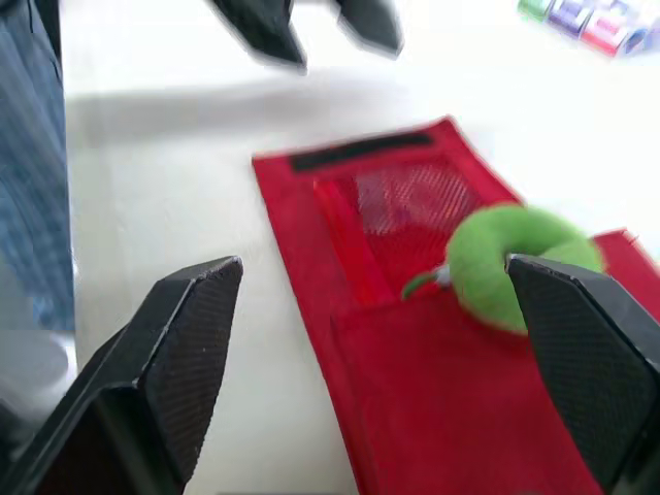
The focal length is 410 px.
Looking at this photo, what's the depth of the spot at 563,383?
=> approx. 7.8 centimetres
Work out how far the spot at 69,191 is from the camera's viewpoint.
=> approx. 29.5 centimetres
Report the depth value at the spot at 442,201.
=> approx. 28.3 centimetres
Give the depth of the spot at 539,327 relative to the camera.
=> approx. 8.8 centimetres
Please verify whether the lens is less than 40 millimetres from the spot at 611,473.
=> nope
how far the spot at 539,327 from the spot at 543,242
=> approx. 7.9 centimetres
